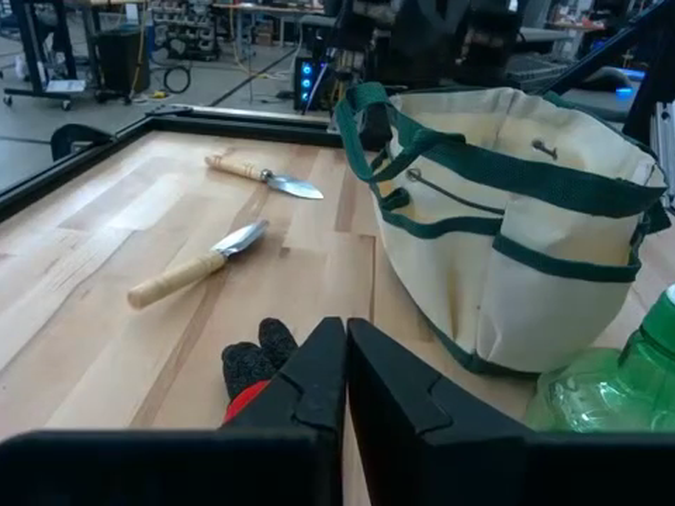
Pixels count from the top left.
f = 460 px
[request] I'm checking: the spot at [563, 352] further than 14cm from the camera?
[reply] yes
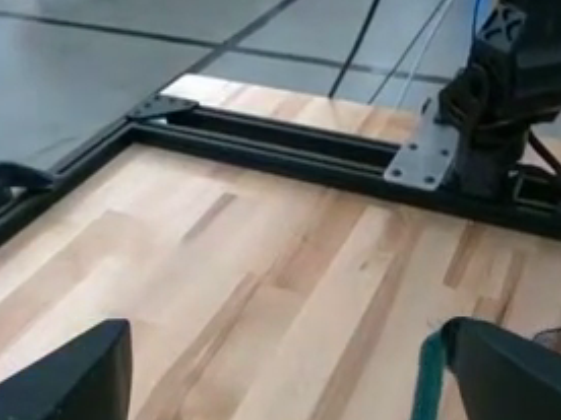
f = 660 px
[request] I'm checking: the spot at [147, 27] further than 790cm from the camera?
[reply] no
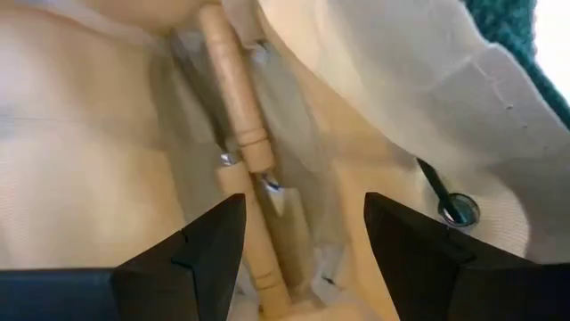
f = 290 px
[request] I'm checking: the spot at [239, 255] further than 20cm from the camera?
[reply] no
